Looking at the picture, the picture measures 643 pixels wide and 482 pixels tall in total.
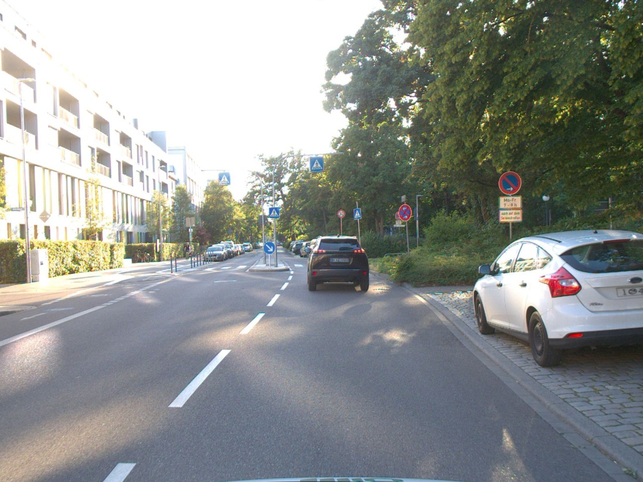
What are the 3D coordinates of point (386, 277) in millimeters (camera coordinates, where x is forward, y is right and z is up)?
(23861, 2380, -1273)

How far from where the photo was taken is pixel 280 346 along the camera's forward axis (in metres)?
9.12

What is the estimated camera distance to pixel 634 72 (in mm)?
12801

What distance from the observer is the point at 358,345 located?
30.6 ft

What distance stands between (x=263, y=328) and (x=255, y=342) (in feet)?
4.97

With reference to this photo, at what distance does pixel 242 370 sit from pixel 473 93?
8.71 meters

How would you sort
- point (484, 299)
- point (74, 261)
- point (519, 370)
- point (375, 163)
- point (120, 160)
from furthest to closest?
point (120, 160)
point (375, 163)
point (74, 261)
point (484, 299)
point (519, 370)

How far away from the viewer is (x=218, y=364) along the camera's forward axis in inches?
309

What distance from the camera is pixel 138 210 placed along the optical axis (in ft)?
243

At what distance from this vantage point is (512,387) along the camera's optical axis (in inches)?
268

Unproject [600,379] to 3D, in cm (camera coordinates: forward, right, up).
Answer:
(667, 285, -135)

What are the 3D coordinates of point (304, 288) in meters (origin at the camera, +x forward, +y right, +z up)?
(19.28, -0.52, -1.35)

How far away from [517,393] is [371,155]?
155 feet

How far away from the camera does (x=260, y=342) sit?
31.2ft

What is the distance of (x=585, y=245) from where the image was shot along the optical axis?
7354 mm

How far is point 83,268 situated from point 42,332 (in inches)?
1063

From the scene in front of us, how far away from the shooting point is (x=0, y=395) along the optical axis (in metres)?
6.67

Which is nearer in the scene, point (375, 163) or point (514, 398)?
point (514, 398)

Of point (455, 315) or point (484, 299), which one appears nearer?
point (484, 299)

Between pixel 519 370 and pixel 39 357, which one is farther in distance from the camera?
pixel 39 357

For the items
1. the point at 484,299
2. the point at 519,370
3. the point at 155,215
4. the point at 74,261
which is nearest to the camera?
the point at 519,370

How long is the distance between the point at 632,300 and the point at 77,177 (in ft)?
162

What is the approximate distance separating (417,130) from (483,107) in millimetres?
7418
